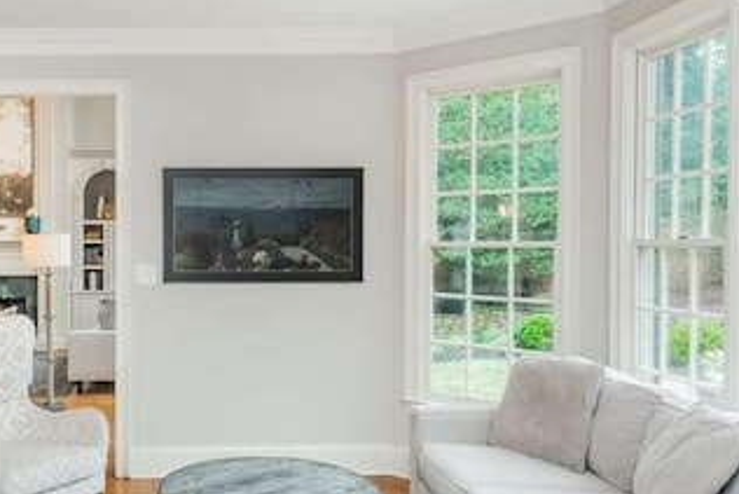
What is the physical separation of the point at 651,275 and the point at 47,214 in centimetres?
666

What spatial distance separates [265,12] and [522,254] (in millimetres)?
1880

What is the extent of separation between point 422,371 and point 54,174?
570cm

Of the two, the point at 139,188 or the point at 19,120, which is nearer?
the point at 139,188

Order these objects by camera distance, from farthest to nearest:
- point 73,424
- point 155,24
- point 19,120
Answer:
1. point 19,120
2. point 155,24
3. point 73,424

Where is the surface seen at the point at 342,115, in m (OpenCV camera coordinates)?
(-0.18, -0.77, 4.23)

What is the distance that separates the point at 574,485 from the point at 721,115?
5.10 feet

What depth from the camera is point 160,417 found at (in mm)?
4007

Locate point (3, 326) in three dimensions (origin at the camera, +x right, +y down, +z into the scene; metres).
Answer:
(-1.82, 0.40, 3.25)

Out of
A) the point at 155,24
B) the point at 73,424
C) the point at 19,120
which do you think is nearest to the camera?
the point at 73,424

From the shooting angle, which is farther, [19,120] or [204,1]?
[19,120]

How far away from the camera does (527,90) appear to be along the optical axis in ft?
13.2

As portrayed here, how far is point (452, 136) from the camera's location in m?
4.24

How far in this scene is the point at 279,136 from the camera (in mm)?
4157

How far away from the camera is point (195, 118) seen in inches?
159

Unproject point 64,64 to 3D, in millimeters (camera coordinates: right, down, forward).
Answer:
(-1775, -1070, 3861)

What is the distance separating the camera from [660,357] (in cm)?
348

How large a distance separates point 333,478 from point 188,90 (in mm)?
2445

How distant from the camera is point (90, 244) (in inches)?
322

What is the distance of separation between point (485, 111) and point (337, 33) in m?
0.94

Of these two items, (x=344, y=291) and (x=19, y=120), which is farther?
(x=19, y=120)

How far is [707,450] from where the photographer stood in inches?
97.4

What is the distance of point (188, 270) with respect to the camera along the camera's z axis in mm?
4030
